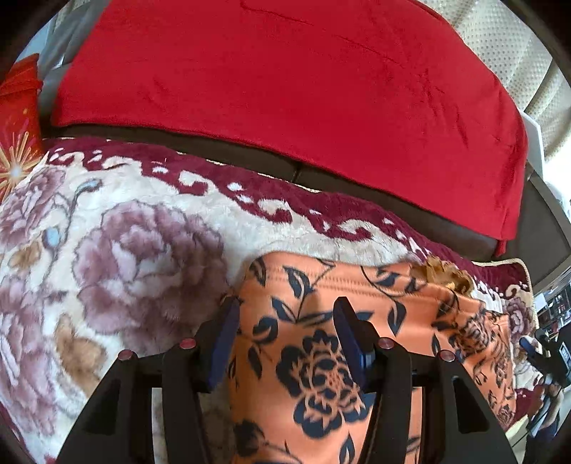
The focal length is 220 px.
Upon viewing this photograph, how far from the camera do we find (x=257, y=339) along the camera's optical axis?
12.1cm

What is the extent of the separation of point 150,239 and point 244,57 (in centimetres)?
27.3

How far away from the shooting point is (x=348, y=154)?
0.986ft

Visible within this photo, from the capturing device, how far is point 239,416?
0.298 ft

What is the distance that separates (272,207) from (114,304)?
171 millimetres

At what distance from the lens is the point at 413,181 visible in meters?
0.333

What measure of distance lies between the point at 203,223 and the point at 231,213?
0.029 metres

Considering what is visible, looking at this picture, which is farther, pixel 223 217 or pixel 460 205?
pixel 460 205

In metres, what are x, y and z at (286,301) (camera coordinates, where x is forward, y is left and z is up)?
(0.142, -0.002, -0.038)

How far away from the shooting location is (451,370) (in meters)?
0.053

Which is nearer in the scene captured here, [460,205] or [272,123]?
[272,123]

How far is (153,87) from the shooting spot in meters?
0.210

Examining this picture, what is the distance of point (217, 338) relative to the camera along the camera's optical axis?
80 mm

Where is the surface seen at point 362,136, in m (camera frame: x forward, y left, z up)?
(0.294, -0.121, 0.163)

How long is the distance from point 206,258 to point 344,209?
17.3 cm

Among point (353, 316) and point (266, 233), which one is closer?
point (353, 316)

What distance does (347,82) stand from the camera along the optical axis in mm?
258

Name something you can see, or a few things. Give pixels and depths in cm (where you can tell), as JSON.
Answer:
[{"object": "plush blanket", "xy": [118, 228], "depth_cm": 14.1}, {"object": "dark sofa seat", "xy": [249, 157], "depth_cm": 27.6}, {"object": "gold starburst", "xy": [15, 142]}, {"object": "red throw", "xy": [293, 82], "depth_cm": 24.9}]
